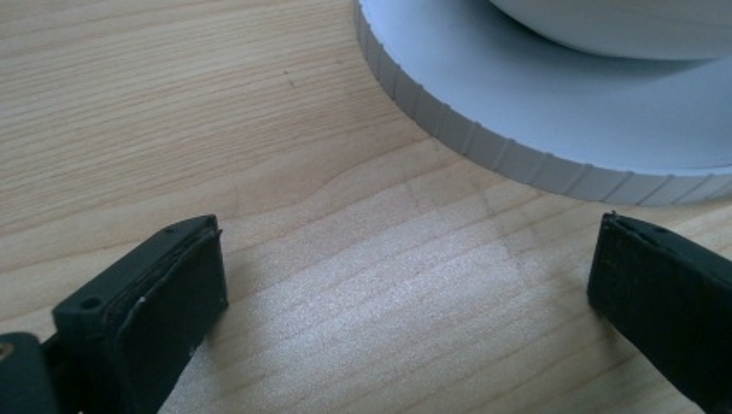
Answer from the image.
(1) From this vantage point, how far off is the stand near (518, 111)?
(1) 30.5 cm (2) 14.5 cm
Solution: 2
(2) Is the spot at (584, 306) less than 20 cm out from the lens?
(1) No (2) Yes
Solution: 2
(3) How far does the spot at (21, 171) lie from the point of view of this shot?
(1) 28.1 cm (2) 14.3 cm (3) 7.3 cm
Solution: 2
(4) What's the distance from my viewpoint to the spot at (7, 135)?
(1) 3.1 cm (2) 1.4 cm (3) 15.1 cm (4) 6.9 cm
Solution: 3
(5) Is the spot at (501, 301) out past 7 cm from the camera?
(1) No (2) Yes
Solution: 2
